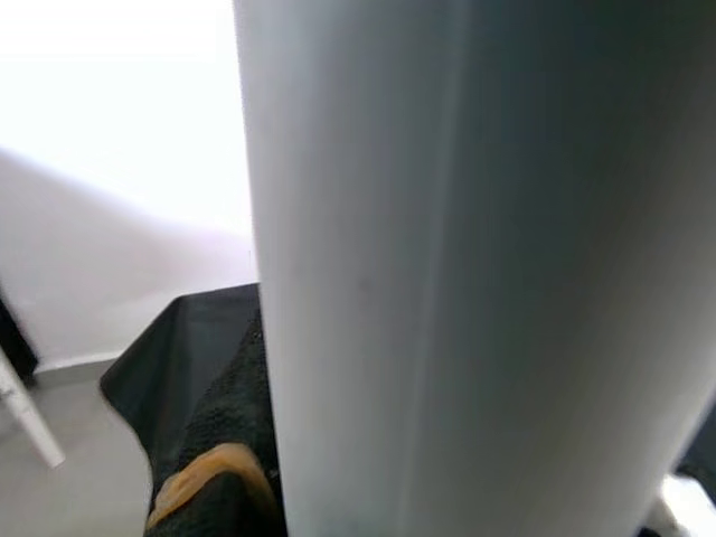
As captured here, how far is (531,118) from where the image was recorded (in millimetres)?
33

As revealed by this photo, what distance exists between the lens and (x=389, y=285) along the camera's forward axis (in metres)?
0.042

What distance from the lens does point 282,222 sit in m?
0.045

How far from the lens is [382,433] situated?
50mm

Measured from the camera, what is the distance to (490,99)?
0.107 ft

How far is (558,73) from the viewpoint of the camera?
31 mm

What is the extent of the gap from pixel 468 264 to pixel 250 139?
0.025 meters

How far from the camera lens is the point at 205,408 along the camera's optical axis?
67mm

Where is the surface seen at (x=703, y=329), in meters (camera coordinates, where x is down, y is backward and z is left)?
(0.006, -0.041, -0.031)

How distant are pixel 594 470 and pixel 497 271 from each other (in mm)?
32

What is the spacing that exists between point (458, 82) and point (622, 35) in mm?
11

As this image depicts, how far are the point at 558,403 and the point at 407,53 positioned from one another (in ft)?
0.114

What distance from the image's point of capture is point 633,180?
0.113 feet

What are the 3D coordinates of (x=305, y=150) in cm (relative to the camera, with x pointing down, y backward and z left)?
(-1.0, -3.9, 0.5)
